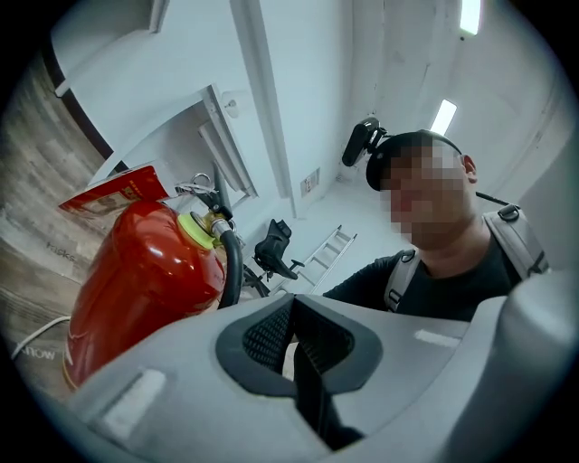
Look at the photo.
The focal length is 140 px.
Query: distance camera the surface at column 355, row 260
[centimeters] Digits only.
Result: 218
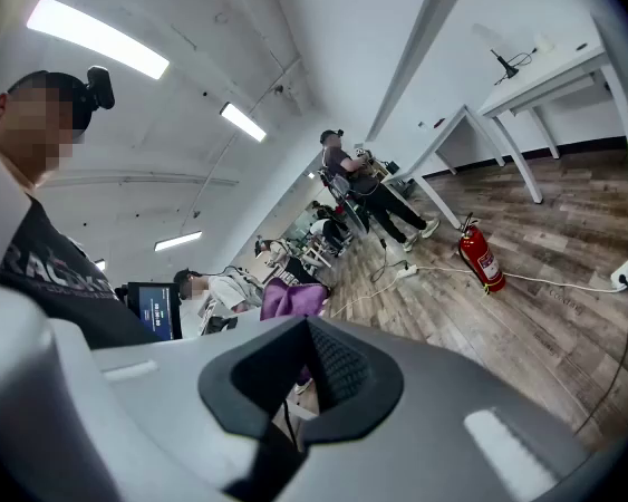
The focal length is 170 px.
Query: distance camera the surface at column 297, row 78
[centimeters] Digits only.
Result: 211
